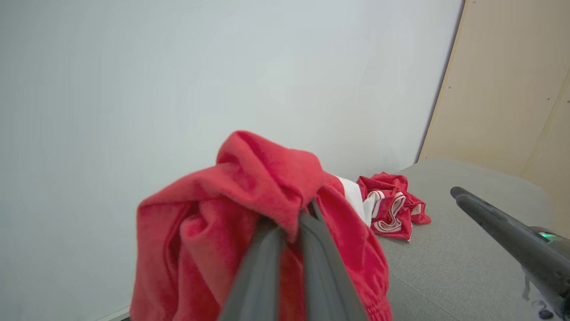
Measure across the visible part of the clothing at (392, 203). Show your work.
Real span ≈ 17.5 cm
Edge pixels: (381, 173), (406, 240)
Span in pixels = sqrt((406 - 381)^2 + (240 - 173)^2) = 72 px
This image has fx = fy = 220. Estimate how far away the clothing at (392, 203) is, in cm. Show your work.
Distance = focal length * real span / span in pixels = 220 * 17.5 / 72 = 53.5 cm
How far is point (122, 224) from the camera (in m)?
0.498
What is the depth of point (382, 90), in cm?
100.4
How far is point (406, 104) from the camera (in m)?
1.204
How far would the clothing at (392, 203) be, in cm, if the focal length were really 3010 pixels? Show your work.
Distance = focal length * real span / span in pixels = 3010 * 17.5 / 72 = 731.6 cm
